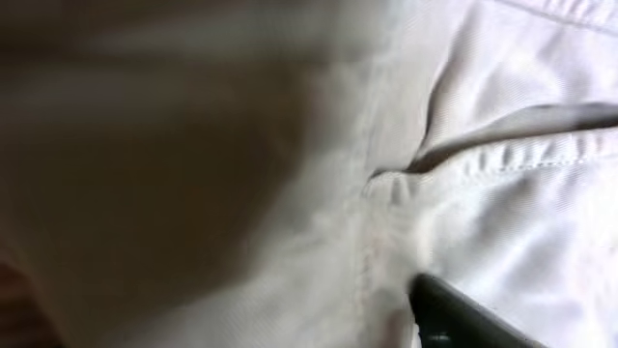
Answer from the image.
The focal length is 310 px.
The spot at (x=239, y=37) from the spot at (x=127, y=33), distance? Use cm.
about 2.9 cm

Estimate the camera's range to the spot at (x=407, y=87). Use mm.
about 116 mm

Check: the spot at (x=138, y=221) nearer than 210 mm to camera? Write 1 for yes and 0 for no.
1

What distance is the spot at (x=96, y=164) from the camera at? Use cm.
about 8.0 cm

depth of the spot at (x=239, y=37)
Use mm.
about 90 mm

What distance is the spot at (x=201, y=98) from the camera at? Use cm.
about 8.8 cm

